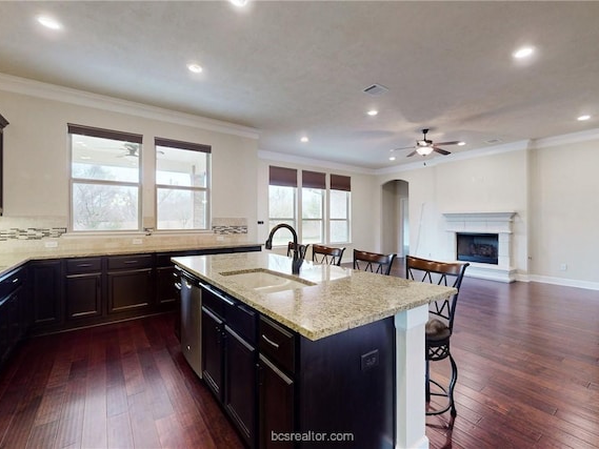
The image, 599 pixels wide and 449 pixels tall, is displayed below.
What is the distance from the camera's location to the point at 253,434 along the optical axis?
5.09ft

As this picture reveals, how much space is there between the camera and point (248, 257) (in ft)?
10.3

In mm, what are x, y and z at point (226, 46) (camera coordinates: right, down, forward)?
(-700, -1730, 2830)

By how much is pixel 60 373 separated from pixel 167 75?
3.18 metres

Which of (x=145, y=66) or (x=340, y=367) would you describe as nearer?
(x=340, y=367)

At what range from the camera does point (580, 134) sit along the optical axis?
527 cm

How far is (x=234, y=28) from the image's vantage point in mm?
2568

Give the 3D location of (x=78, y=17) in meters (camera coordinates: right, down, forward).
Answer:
(-1.84, -1.73, 2.49)

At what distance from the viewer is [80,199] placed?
4098 mm

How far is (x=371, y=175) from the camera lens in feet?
30.5

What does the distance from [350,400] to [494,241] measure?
671 centimetres

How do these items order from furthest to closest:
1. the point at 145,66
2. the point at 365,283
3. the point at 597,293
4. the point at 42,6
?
1. the point at 597,293
2. the point at 145,66
3. the point at 42,6
4. the point at 365,283

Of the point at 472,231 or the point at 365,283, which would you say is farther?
the point at 472,231

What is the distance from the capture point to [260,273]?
241cm

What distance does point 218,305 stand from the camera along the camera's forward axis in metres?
1.94

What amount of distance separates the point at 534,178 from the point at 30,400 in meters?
8.29

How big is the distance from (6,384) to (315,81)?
408cm

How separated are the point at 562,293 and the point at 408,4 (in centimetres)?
553

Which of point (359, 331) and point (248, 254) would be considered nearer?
point (359, 331)

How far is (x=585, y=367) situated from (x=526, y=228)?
4.30m

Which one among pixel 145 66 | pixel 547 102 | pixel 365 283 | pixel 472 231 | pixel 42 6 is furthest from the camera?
pixel 472 231

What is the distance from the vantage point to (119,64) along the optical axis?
3201 millimetres

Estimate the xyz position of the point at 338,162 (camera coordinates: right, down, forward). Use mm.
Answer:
(1141, -1791, 8244)
